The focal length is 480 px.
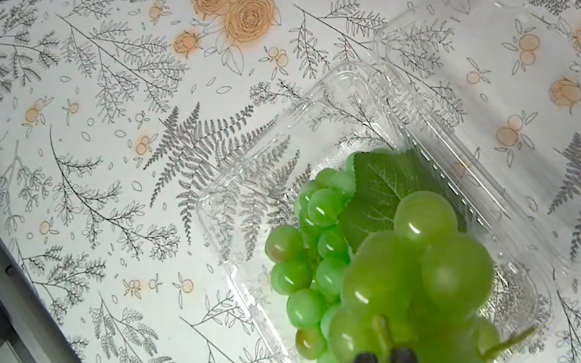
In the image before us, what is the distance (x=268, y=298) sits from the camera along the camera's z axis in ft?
1.08

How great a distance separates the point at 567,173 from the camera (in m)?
0.26

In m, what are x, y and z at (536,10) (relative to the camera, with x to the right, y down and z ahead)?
(0.163, -0.105, 0.284)

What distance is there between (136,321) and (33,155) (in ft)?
0.54

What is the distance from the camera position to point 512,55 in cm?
28.6

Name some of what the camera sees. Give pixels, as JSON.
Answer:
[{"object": "open clear container", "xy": [250, 207]}]

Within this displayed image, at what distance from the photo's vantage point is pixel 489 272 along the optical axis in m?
0.11

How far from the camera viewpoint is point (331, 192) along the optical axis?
0.26 m

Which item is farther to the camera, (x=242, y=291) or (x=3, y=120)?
(x=3, y=120)

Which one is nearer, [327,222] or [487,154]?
[327,222]

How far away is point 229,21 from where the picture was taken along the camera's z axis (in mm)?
380

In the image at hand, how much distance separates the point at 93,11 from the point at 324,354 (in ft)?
1.11

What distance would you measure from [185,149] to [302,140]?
92 mm

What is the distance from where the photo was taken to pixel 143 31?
0.41 metres

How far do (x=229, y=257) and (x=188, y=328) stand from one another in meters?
0.05

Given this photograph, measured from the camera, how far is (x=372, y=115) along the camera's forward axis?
1.047 feet

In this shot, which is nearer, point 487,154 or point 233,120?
point 487,154

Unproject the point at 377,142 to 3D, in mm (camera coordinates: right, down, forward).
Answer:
(60, -25, 315)
